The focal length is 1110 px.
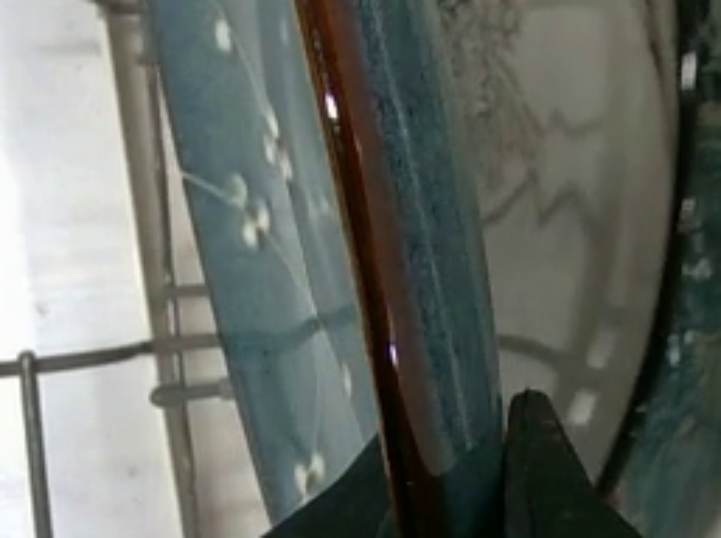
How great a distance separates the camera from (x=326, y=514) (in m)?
0.099

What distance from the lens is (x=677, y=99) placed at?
0.159 m

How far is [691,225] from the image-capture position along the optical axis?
0.522 feet

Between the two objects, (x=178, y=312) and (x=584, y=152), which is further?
(x=178, y=312)

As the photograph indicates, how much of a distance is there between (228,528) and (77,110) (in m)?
0.148

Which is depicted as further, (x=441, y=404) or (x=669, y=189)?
(x=669, y=189)

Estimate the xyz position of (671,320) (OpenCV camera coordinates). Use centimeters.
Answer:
(4.7, 0.8, 16.2)

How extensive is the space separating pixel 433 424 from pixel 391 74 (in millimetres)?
34

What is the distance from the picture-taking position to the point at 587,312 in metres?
0.182

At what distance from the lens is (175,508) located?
0.389 m

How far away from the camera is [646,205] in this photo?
16.7 centimetres

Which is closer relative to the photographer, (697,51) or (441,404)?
(441,404)

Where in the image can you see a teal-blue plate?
[256,88]

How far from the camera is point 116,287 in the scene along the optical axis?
38.8 centimetres

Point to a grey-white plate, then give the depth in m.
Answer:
[554, 119], 0.201 m

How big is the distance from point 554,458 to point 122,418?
0.294 m

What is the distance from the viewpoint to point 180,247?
363 millimetres

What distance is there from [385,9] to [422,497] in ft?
0.152

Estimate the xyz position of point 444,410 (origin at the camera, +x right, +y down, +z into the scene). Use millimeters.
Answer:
(8, 14, 108)
